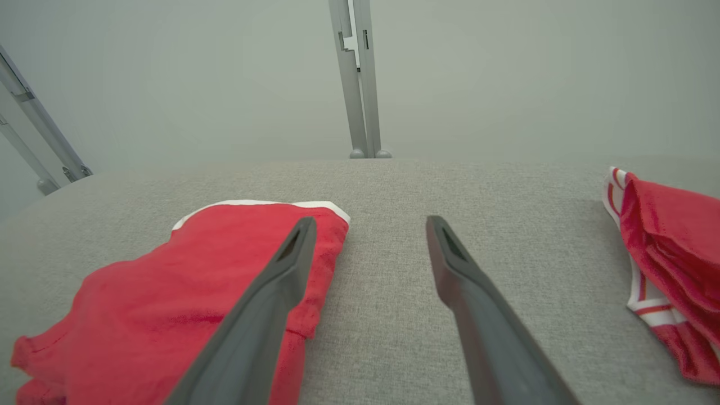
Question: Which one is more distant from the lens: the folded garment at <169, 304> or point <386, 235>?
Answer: point <386, 235>

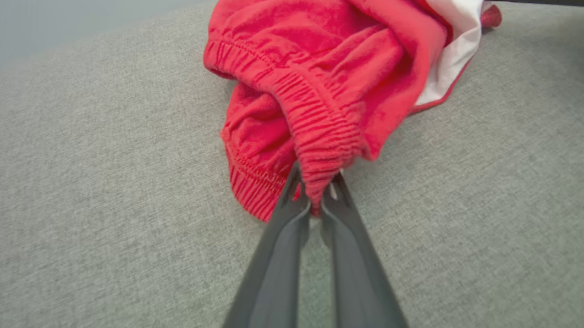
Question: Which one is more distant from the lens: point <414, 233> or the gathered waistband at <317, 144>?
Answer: point <414, 233>

